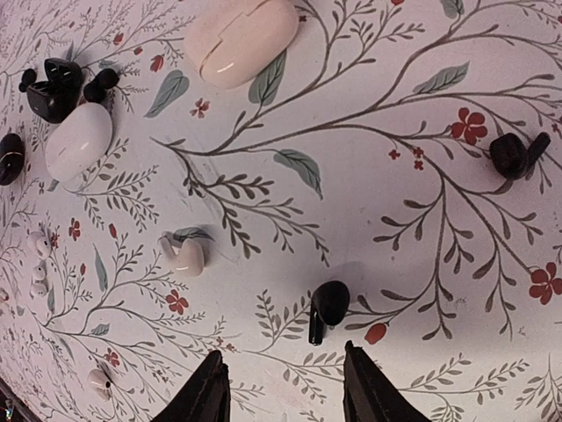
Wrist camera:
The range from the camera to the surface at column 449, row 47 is 4 inches.
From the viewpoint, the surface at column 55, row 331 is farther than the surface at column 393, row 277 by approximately 3 inches.
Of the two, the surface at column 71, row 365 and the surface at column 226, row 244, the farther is the surface at column 71, row 365.
